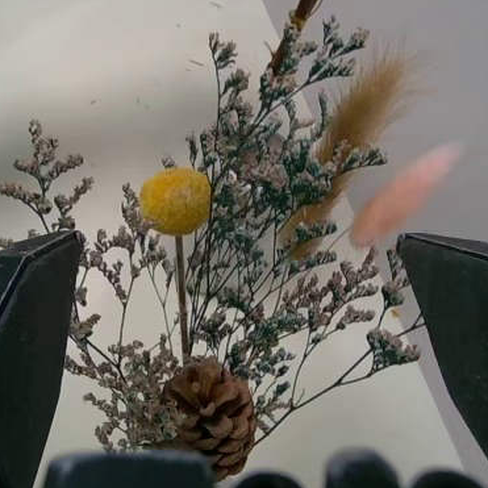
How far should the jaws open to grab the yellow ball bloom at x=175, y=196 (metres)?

0.021

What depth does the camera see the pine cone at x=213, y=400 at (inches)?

7.0

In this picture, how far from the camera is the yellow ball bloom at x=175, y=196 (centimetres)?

16.1

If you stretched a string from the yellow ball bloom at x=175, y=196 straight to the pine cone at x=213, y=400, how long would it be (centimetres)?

7.3

